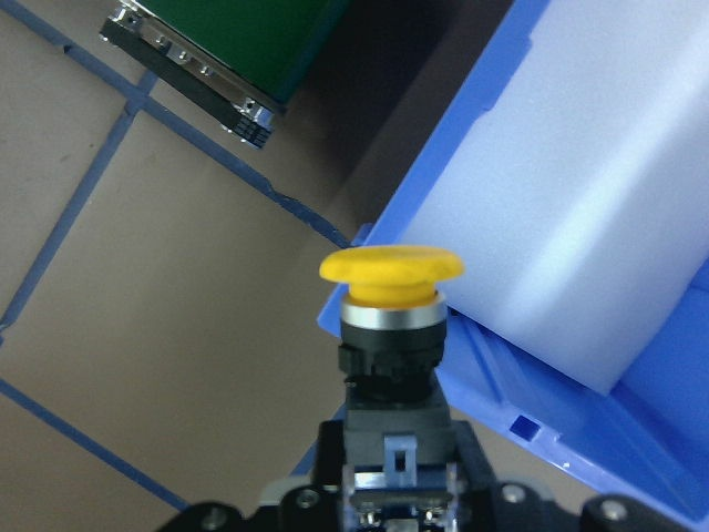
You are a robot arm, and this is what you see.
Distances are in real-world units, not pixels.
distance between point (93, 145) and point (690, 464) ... 403 mm.
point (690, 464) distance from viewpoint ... 257 mm.
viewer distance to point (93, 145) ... 349 mm.
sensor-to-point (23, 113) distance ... 349 mm.
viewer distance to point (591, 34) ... 296 mm.
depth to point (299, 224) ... 350 mm.
